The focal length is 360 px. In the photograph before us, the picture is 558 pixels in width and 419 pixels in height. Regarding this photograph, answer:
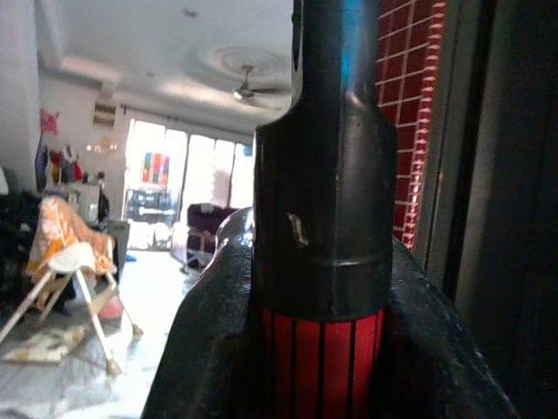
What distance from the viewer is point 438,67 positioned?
654mm

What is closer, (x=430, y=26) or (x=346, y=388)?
(x=346, y=388)

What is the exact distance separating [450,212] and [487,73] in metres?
0.29

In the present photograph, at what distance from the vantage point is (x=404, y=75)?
2.213 ft

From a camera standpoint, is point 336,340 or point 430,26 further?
point 430,26

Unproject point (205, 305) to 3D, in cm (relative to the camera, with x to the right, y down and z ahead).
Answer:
(-1.3, 1.6, 6.0)

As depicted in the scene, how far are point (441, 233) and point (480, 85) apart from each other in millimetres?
308

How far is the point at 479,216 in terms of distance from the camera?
0.73 meters

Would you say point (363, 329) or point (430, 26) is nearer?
point (363, 329)

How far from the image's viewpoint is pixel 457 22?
67.7 cm

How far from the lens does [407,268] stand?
2.65 inches

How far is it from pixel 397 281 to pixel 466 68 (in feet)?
2.58

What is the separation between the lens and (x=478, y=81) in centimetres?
70.9

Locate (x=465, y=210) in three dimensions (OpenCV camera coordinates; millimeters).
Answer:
(380, 4, 725)

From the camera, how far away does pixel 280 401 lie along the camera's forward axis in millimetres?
62

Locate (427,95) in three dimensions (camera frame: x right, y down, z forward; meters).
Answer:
(0.275, -0.213, 0.659)

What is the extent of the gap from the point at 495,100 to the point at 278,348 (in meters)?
0.82

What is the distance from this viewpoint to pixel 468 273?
28.78 inches

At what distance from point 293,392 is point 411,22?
0.76 meters

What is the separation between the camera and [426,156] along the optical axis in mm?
682

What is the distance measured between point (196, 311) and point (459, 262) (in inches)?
30.54
